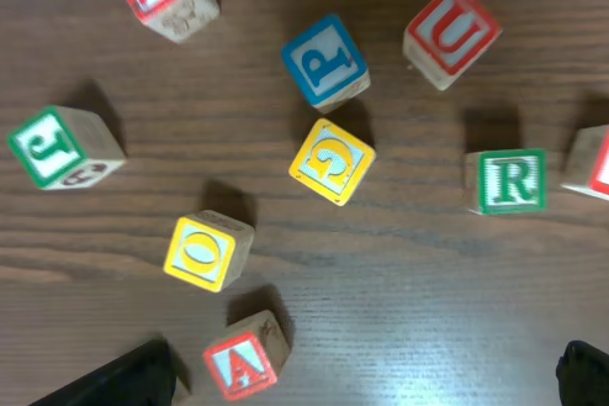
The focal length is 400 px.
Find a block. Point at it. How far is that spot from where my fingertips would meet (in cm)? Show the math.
Where the fingertips would meet: pixel (358, 364), depth ~ 9.5 cm
Block: pixel (245, 359), depth ~ 19.6 cm
Forward = object depth - fingertip depth = 19.6 - 9.5 = 10.1 cm
Right of the fingertips ~ -5.7 cm
Down from the fingertips ~ 3.4 cm
Distance = sqrt(forward**2 + right**2 + down**2) = sqrt(10.1**2 + (-5.7)**2 + 3.4**2) = 12.1 cm
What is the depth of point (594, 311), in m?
0.21
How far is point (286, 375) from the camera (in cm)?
23.0
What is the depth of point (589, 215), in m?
0.21
